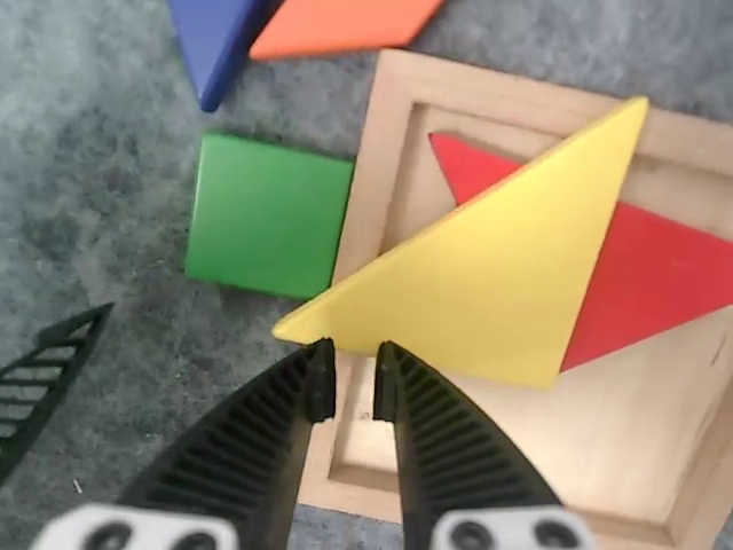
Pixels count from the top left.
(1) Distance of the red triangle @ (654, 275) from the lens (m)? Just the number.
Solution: 0.125
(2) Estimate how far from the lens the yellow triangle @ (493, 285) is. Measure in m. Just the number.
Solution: 0.120
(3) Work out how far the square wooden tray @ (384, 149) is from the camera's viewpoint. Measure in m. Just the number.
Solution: 0.118
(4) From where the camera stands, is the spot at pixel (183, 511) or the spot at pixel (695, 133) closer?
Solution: spot at pixel (183, 511)
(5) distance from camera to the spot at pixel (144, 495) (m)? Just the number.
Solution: 0.076
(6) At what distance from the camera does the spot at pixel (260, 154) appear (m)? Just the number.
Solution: 0.119
